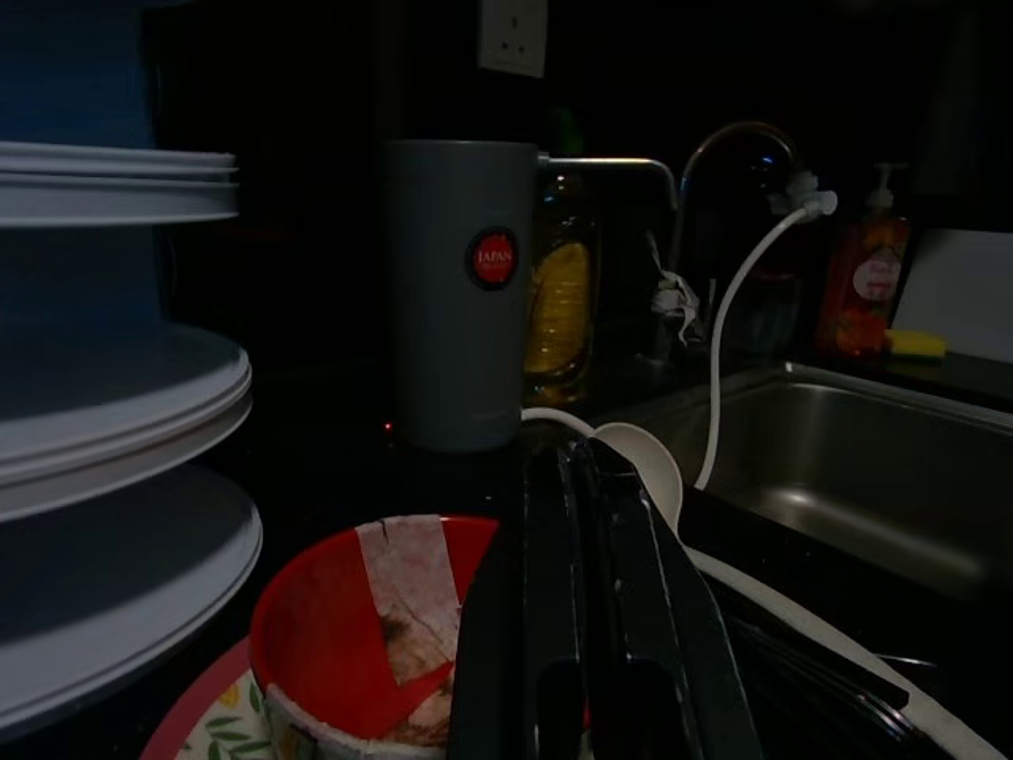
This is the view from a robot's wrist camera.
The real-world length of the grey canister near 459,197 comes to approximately 231 mm.
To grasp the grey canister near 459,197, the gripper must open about 105 mm.
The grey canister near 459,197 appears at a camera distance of 445 mm.
